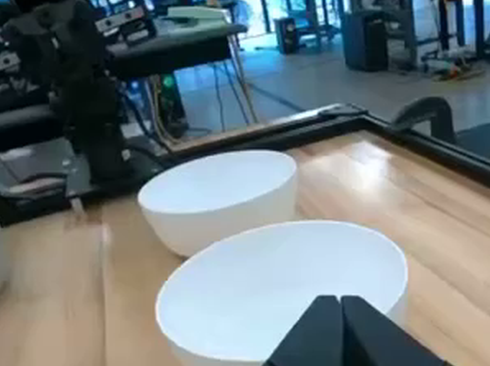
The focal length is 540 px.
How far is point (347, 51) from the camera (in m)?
4.87
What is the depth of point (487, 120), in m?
3.55
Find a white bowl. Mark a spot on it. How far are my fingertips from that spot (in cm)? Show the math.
Where the fingertips would meet: pixel (348, 315), depth ≈ 10.9 cm
White bowl: pixel (188, 214), depth ≈ 45.8 cm
Forward = object depth - fingertip depth = 45.8 - 10.9 = 34.9 cm
Right of the fingertips ≈ -10.3 cm
Down from the fingertips ≈ -2.8 cm
Total distance = √(forward² + right² + down²) = √(34.9² + (-10.3)² + (-2.8)²) = 36.5 cm
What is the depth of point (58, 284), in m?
0.52
